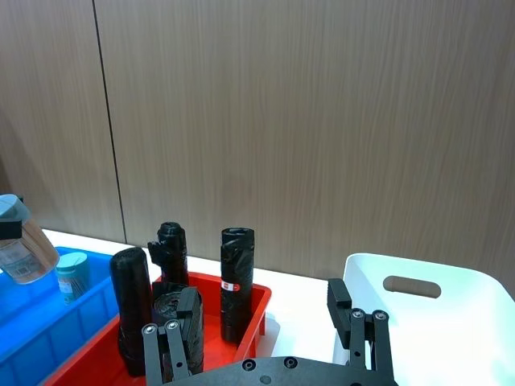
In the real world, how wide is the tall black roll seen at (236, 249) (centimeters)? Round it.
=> It measures about 4 cm.
